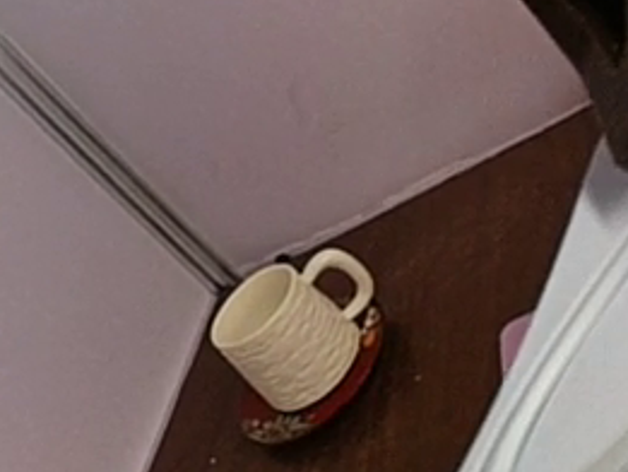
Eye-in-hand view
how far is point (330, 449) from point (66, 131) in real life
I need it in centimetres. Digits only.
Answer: 50.9
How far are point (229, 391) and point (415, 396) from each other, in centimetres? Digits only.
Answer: 24.8
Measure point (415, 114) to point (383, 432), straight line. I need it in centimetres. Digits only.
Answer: 36.6
